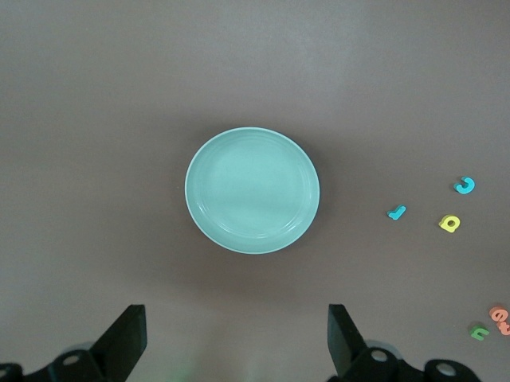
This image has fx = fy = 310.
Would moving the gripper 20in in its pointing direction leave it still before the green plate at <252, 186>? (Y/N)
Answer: N
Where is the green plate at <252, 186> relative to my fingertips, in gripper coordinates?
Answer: 0.1in right, 1.9in up and 12.1in forward
